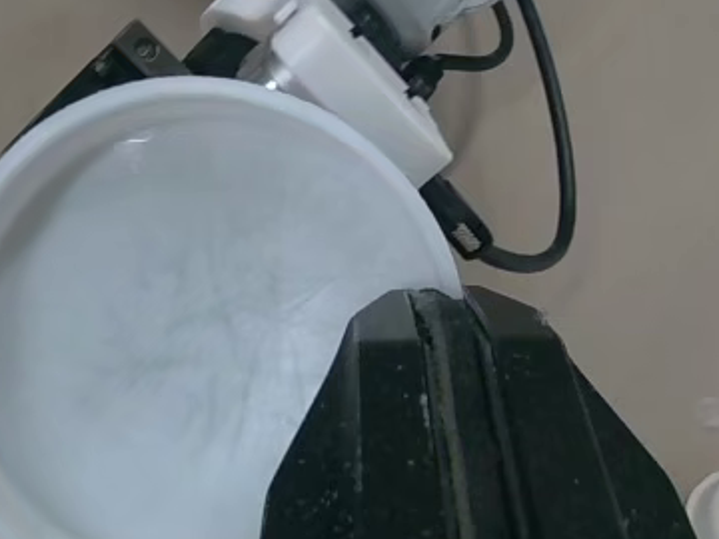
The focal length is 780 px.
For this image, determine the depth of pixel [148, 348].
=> 0.104 meters
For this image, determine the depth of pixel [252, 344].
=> 0.106 meters
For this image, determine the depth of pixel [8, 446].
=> 0.096 meters
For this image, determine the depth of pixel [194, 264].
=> 0.104 meters
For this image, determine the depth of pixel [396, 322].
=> 0.081 meters
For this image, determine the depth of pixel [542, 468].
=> 0.062 meters
